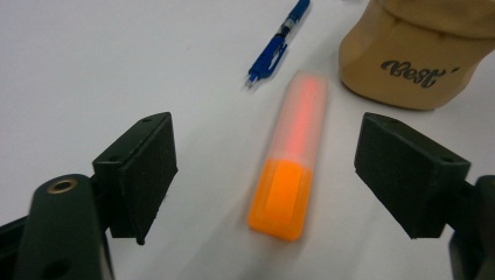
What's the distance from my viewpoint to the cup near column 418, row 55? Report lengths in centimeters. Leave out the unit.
14.4
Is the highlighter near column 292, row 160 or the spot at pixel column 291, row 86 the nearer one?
highlighter near column 292, row 160
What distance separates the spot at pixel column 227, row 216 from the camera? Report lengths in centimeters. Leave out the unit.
13.1
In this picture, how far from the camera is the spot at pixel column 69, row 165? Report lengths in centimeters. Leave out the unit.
14.6
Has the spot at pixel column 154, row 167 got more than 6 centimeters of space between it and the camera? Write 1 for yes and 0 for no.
1
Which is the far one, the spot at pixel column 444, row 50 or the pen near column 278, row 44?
pen near column 278, row 44
